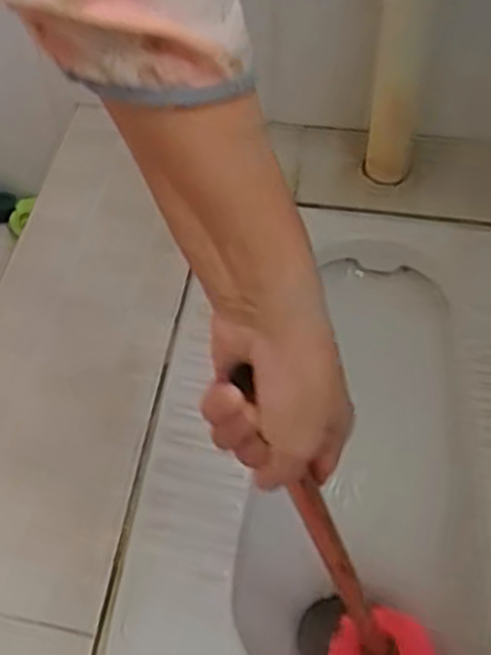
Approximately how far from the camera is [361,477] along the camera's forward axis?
786 millimetres

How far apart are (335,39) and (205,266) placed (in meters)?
0.557

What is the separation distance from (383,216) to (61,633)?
20.99 inches

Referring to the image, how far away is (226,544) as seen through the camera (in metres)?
0.696

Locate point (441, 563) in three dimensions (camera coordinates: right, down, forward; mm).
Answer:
(167, 198, 744)

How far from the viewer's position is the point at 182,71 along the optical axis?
1.013ft

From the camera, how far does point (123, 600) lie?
26.60 inches

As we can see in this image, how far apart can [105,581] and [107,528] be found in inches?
1.60

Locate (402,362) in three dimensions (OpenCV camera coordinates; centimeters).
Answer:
(15.5, 2.9, 81.5)

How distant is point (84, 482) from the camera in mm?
693

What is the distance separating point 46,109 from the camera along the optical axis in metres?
1.013

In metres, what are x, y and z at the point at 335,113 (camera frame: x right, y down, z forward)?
(0.107, -0.261, 0.907)

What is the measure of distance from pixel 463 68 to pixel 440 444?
0.417 metres

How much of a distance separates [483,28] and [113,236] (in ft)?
1.542

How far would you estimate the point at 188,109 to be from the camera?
1.047ft

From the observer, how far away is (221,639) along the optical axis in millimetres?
657

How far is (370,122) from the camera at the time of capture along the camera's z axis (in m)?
0.881
